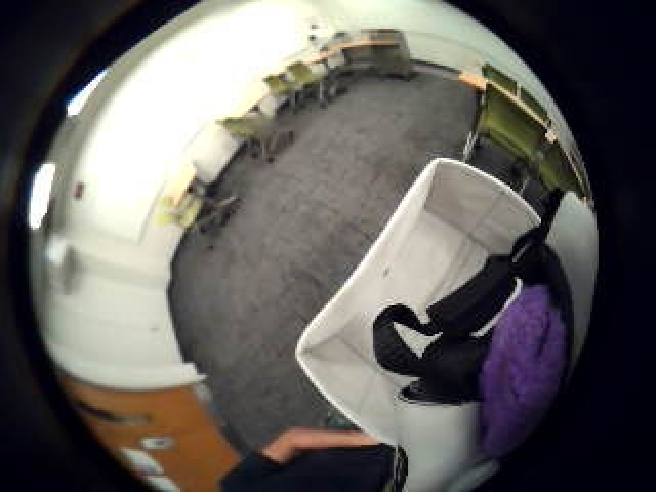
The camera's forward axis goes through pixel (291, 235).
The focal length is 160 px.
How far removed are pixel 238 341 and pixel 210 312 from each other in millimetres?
619

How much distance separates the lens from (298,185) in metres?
1.70

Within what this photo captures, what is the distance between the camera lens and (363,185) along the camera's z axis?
129.3cm

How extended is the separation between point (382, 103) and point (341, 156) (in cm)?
104.1

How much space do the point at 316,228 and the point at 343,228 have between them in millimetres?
247

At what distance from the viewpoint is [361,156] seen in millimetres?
1391

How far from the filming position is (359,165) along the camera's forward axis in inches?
54.22

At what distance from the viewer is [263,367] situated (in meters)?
1.27

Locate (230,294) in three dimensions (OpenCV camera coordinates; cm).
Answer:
(-71.8, 68.9, 173.2)

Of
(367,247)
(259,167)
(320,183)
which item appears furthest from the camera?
(259,167)

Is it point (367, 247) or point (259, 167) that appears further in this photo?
point (259, 167)

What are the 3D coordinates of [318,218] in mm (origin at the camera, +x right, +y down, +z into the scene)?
(250, -163, 1455)

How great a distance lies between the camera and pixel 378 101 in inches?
58.34

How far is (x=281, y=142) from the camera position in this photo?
2.06 metres

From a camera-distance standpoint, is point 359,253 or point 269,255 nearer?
point 359,253

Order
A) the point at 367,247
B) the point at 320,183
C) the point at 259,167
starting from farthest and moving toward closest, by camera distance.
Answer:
the point at 259,167
the point at 320,183
the point at 367,247

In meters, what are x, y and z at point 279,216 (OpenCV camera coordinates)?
(-0.127, -0.211, 1.697)

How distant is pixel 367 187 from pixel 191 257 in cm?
278.9

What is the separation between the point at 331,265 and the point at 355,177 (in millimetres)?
839

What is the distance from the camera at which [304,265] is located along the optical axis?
139.1 cm

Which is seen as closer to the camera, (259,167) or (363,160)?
(363,160)

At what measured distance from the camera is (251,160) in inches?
92.15

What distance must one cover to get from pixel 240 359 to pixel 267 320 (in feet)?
2.07
